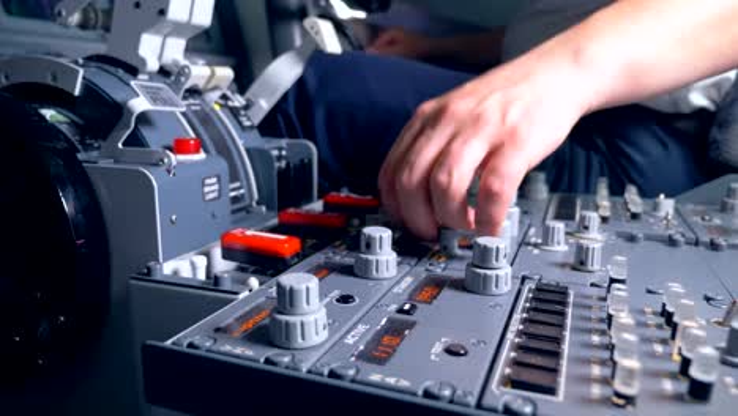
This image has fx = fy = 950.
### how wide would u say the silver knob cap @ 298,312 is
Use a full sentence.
The width of the silver knob cap @ 298,312 is 2.5 cm.

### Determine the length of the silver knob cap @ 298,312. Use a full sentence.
The longest visible dimension of the silver knob cap @ 298,312 is 3.6 cm.

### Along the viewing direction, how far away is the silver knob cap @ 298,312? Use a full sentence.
The z-distance from the camera to the silver knob cap @ 298,312 is 45.1 cm.

